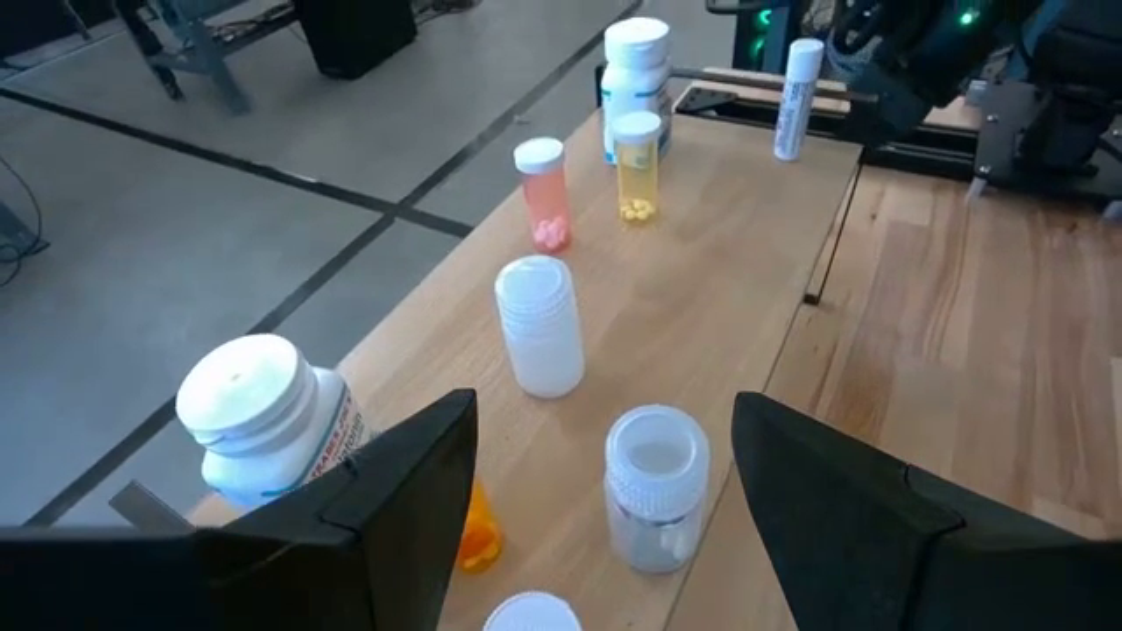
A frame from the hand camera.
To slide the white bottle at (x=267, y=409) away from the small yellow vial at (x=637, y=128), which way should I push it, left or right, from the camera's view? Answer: left
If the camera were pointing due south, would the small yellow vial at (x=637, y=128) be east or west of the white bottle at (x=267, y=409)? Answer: west
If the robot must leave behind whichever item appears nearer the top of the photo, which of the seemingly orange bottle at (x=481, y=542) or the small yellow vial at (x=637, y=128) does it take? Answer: the seemingly orange bottle
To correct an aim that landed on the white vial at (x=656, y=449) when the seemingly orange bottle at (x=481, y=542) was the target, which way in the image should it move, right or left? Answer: left
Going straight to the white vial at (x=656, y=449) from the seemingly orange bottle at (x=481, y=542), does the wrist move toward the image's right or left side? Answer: right
